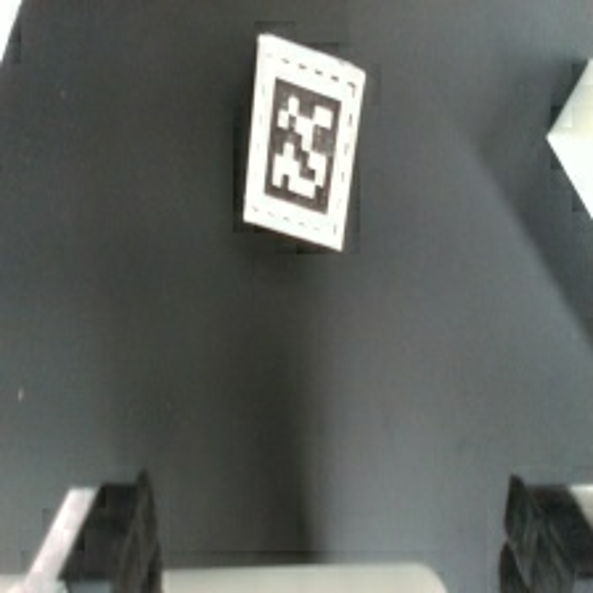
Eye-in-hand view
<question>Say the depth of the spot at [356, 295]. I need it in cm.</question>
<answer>approx. 16.4 centimetres</answer>
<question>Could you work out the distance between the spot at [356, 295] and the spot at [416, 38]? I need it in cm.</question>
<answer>approx. 5.7 centimetres</answer>
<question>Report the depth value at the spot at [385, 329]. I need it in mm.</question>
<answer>approx. 167 millimetres</answer>
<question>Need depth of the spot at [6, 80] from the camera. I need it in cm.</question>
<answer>approx. 14.7 centimetres</answer>
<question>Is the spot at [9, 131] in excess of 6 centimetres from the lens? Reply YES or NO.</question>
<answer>YES</answer>
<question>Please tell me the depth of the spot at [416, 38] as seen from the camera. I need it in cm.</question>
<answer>approx. 14.8 centimetres</answer>
